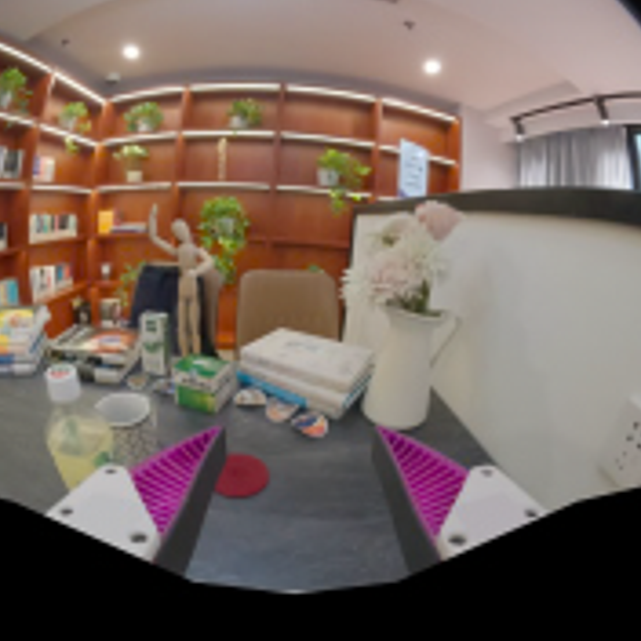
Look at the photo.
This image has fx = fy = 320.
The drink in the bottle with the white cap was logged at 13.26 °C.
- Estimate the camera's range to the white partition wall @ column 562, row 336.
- about 322mm
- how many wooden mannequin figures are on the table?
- Just one
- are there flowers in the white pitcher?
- Yes, the white pitcher has flowers in it.
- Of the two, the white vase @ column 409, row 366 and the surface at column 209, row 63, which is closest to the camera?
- the white vase @ column 409, row 366
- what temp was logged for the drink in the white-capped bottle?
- 13.26 °C
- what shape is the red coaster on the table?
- The red coaster is round.
